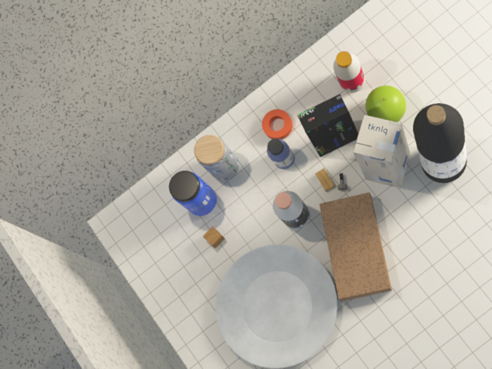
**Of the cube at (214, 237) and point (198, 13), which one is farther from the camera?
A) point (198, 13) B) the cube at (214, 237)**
A

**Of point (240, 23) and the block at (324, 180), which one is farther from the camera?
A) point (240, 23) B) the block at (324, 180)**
A

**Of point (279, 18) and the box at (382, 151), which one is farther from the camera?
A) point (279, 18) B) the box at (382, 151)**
A

